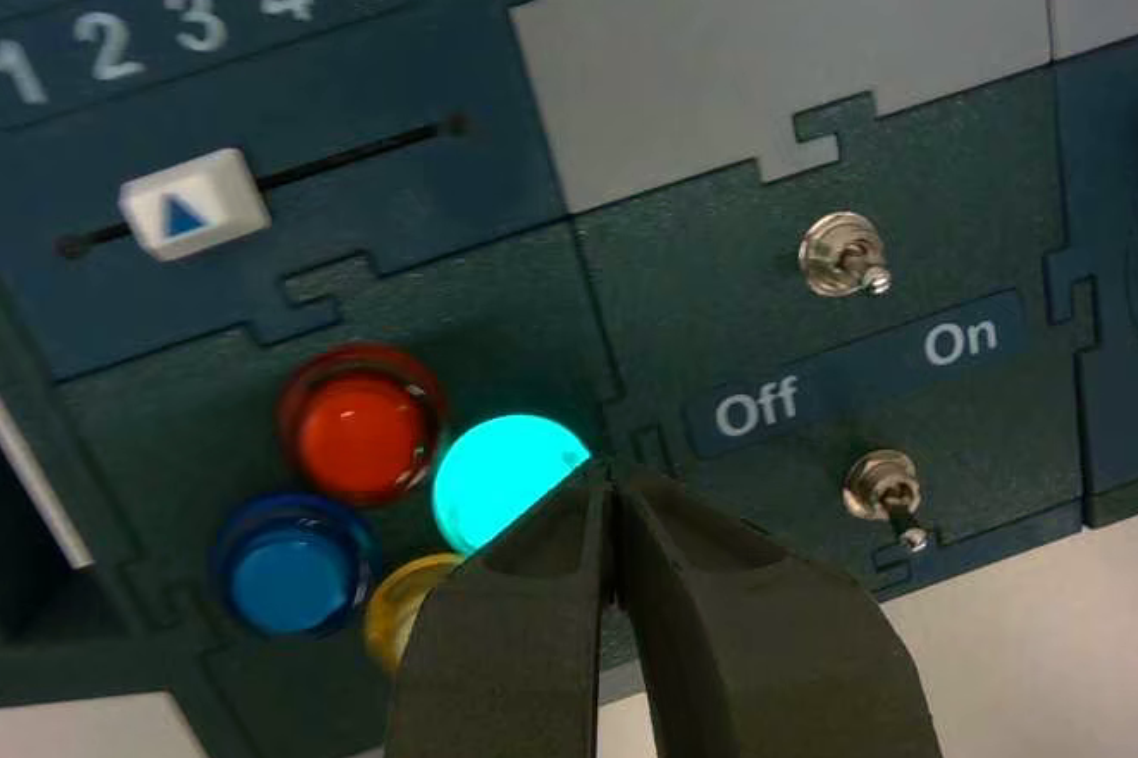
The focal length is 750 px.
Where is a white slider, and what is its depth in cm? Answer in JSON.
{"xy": [197, 207], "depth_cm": 11.5}
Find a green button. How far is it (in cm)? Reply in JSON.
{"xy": [501, 476], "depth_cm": 14.8}
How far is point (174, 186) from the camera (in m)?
0.114
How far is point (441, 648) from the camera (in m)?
0.073
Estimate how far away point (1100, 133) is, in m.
0.149
